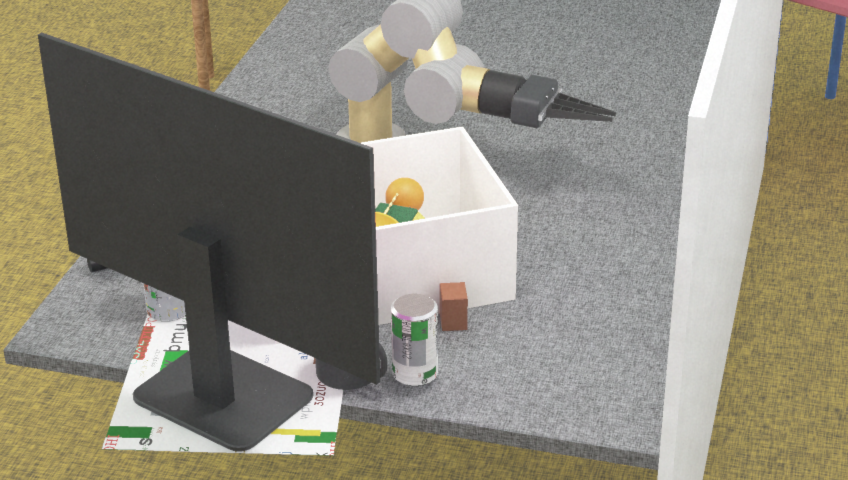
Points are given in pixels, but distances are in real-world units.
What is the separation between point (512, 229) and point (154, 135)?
592 mm

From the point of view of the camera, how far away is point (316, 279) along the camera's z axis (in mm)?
2125

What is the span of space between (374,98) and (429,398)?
0.697 metres

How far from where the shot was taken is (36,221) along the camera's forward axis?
396.6cm

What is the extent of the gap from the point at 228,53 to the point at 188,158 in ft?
8.564

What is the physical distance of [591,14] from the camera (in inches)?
136.20

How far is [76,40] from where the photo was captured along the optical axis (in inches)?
189.55

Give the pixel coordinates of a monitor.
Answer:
[218, 232]

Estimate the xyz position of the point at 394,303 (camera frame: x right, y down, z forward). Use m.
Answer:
(-0.042, 0.090, 2.351)

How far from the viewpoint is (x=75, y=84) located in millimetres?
2241

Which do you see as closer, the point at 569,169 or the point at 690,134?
the point at 690,134

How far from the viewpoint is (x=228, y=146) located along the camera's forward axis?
2111mm

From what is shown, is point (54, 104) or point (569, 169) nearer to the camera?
point (54, 104)

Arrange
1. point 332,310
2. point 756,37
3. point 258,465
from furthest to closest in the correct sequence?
point 258,465 > point 756,37 > point 332,310

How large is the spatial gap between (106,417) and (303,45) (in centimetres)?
84.5

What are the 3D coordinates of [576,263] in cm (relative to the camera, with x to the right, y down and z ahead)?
(24.4, 3.8, 265.7)

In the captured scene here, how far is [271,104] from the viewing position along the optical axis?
3131 mm

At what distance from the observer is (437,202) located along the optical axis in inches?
108.01

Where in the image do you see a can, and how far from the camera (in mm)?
(414, 339), 2338 mm
